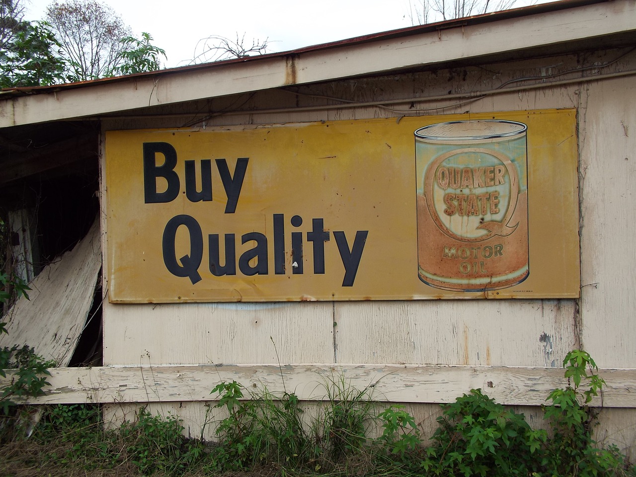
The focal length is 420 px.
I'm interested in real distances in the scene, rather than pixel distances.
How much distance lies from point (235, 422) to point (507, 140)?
9.80 ft

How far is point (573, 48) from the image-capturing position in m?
3.09

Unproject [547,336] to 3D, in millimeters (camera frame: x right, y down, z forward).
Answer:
(1739, 743, 3143)

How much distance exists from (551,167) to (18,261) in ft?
17.0

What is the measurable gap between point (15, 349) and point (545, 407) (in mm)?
4339

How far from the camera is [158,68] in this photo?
298 inches

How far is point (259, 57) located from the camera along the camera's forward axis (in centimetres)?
296

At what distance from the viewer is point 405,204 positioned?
10.6 feet

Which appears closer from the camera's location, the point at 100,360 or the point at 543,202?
the point at 543,202

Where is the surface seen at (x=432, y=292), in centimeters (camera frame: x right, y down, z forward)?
(88, 42, 321)

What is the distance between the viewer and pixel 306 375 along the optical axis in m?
3.24

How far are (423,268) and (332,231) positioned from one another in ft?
2.48

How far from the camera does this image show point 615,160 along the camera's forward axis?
309 cm

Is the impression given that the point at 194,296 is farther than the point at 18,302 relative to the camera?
No

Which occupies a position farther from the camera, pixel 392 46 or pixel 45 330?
pixel 45 330

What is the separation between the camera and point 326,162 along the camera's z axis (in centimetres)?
331

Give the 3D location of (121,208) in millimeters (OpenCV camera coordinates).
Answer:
(-1620, -244, 3432)

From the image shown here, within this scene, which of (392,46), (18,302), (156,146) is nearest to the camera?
(392,46)

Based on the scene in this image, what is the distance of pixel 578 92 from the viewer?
3127 millimetres

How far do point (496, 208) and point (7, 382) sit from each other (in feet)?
13.5

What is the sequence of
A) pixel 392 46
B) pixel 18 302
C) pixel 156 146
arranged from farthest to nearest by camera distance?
pixel 18 302 → pixel 156 146 → pixel 392 46

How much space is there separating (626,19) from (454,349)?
2.52 meters

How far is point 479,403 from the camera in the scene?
294 centimetres
